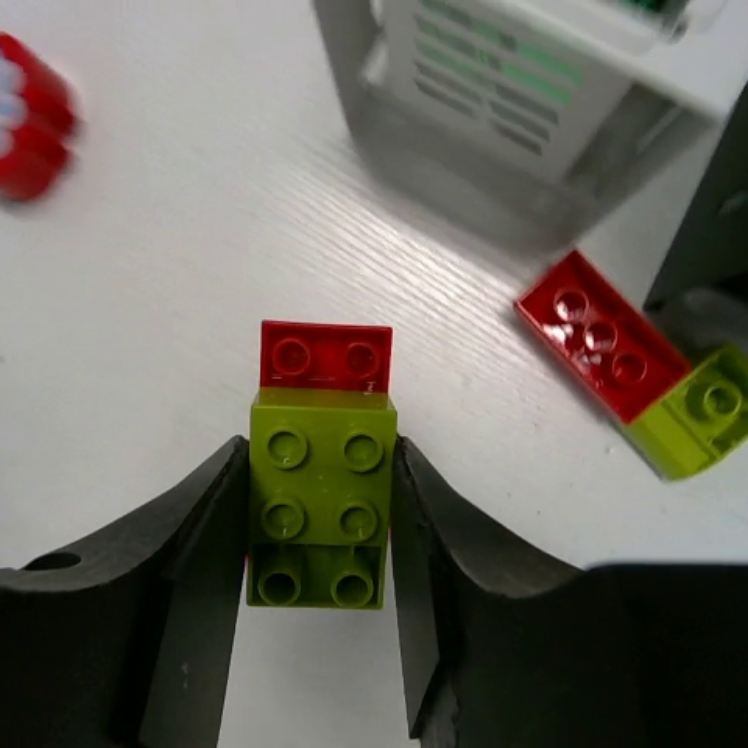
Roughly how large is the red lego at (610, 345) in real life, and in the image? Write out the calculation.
Actual size ≈ 6.2 cm
Edges: (544, 277), (659, 396)
Size in the image = √((659 − 544)² + (396 − 277)²) = 165 px
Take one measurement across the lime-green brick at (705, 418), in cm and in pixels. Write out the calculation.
Actual size ≈ 3.0 cm
Edges: (677, 385), (732, 449)
Size in the image = √((732 − 677)² + (449 − 385)²) = 84 px
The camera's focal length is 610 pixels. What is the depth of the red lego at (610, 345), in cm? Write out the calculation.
Depth = focal length × actual size / size in the image = 610 × 6.2 / 165 = 22.9 cm
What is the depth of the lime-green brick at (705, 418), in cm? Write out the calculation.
Depth = focal length × actual size / size in the image = 610 × 3.0 / 84 = 21.8 cm
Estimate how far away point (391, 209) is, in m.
0.262
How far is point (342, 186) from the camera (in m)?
0.264
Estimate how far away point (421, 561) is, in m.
0.085
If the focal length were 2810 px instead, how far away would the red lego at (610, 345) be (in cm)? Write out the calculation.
Depth = focal length × actual size / size in the image = 2810 × 6.2 / 165 = 105.6 cm
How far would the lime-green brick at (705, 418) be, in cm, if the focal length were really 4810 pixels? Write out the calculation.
Depth = focal length × actual size / size in the image = 4810 × 3.0 / 84 = 171.8 cm
